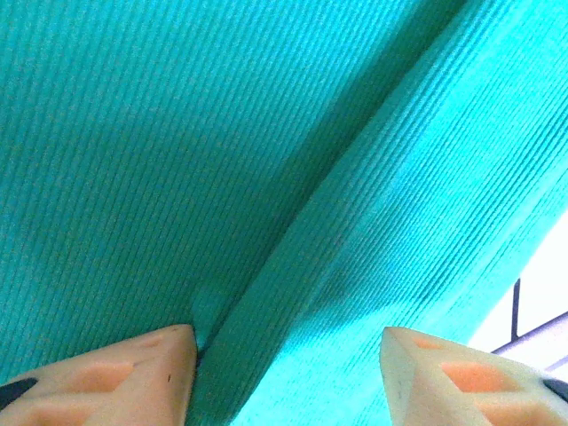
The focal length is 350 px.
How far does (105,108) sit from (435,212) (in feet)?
0.266

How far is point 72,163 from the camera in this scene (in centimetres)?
7.3

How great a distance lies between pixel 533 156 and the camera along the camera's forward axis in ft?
0.314

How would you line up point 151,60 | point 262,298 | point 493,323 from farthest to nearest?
point 493,323 > point 262,298 > point 151,60

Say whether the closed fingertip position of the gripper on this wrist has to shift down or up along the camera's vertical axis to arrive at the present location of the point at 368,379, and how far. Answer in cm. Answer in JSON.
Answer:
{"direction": "down", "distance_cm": 1.9}

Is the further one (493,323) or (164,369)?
(493,323)

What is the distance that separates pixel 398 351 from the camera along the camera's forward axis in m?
0.082

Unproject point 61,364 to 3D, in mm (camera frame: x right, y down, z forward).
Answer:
(-44, 30, 69)

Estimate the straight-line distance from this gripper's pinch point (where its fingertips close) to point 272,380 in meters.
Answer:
0.015

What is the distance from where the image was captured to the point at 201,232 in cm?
8.2

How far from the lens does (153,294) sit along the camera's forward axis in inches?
3.33

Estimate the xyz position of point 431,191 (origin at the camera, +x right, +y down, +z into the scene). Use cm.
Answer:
(3.8, -0.6, 8.9)

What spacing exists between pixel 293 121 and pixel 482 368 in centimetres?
6.5

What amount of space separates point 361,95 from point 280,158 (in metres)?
0.024

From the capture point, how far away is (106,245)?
7.8cm

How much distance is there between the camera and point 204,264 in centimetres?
8.6

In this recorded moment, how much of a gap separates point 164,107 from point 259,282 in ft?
0.153

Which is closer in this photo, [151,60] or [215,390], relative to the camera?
[151,60]

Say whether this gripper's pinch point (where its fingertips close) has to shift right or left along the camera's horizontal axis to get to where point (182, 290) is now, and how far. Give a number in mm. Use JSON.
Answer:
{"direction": "left", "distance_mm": 26}

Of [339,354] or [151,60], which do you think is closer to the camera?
[151,60]

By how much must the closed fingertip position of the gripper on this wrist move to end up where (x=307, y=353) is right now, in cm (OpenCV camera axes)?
(0.6, 0.5, 0.4)

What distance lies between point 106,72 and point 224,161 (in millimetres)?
29

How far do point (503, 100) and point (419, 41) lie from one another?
0.091 feet

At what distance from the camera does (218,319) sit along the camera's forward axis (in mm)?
92

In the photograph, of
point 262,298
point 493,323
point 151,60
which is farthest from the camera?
point 493,323

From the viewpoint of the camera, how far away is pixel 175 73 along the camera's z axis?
7.1 cm

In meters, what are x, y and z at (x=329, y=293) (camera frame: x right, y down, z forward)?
(0.012, 0.020, 0.092)
